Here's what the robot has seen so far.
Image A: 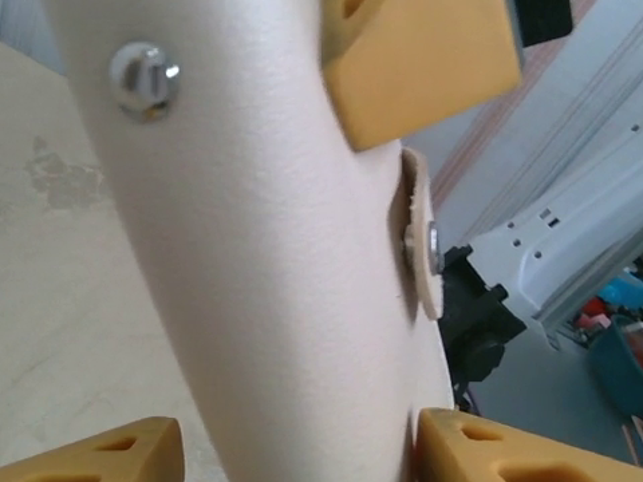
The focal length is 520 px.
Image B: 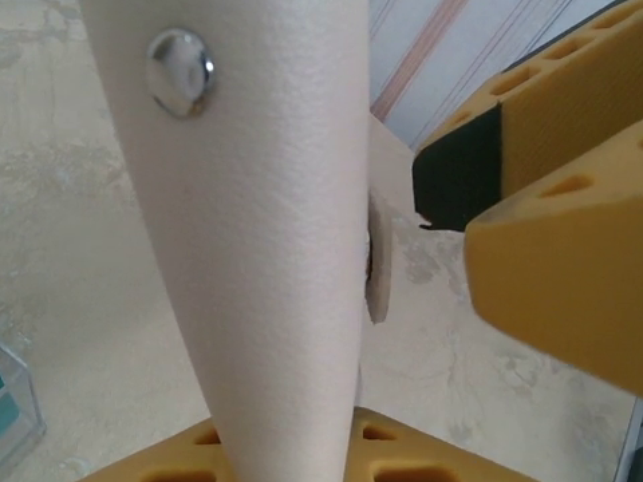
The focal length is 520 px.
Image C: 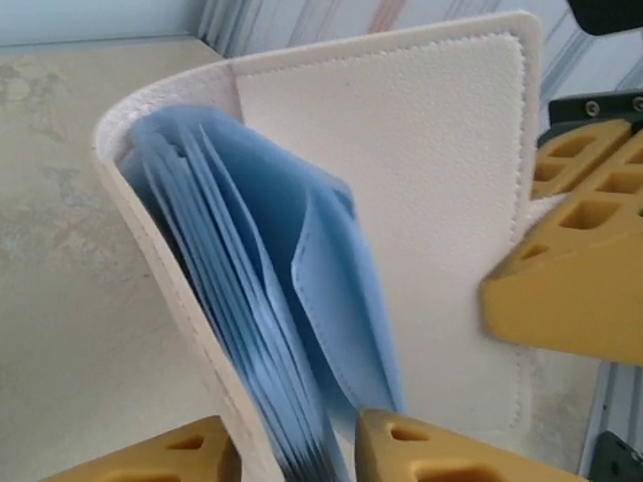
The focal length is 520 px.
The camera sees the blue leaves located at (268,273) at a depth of 8cm.
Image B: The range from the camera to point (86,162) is 40cm.
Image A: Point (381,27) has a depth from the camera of 7cm.
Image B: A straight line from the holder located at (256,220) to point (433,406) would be 40cm long.
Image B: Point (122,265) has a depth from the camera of 35cm.
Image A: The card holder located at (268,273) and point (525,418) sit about 60cm from each other.
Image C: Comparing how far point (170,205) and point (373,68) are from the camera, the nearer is point (170,205).
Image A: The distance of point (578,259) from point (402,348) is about 36cm.
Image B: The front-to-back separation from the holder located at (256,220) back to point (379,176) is 57cm.
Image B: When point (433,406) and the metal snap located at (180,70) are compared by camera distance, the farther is point (433,406).
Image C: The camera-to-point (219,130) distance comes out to 8cm.
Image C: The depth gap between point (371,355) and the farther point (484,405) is 4cm.
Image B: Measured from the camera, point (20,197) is 34cm away.
